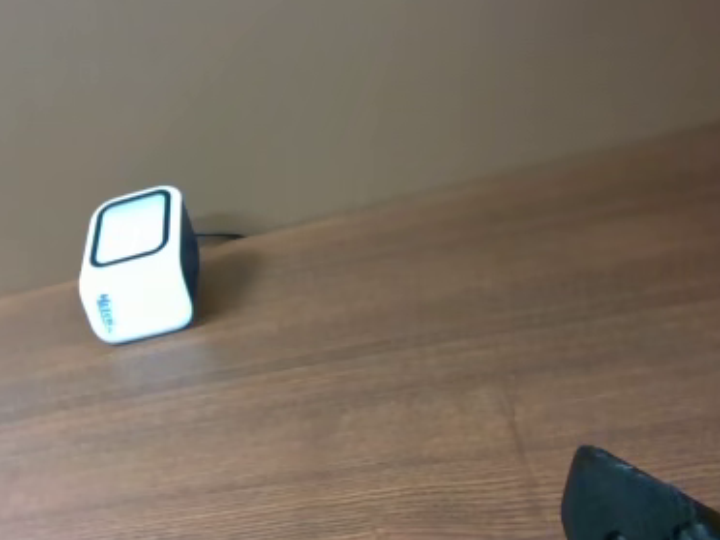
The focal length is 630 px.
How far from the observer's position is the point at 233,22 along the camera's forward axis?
1.768 ft

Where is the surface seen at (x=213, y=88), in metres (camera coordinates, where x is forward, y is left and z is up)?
(0.565, 0.136, 0.169)

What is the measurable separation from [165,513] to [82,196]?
383 millimetres

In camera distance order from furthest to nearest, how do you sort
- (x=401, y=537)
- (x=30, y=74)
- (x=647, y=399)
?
(x=30, y=74)
(x=647, y=399)
(x=401, y=537)

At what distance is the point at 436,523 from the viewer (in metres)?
0.305

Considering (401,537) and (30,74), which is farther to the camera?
(30,74)

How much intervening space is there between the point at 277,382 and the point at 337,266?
0.489 feet

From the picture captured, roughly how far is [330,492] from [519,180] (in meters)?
0.376

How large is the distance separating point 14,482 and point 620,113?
586 millimetres

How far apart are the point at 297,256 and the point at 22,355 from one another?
0.871ft

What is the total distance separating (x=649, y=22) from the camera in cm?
57.3

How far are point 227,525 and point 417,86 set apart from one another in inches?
16.29

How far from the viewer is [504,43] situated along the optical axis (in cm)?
57.1

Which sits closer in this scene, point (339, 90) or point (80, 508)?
point (80, 508)

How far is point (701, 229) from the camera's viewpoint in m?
0.477

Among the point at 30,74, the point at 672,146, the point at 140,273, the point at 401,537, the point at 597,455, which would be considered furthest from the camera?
the point at 672,146

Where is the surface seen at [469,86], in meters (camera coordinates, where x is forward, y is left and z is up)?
(0.586, -0.097, 0.168)

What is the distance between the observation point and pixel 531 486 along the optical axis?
314 mm

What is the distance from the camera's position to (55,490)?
0.371 meters

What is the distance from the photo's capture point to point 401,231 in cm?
57.5

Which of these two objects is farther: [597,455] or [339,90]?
[339,90]

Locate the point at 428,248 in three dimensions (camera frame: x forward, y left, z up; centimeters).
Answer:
(53.6, -5.5, 1.8)

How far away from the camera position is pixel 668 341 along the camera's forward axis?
1.256ft
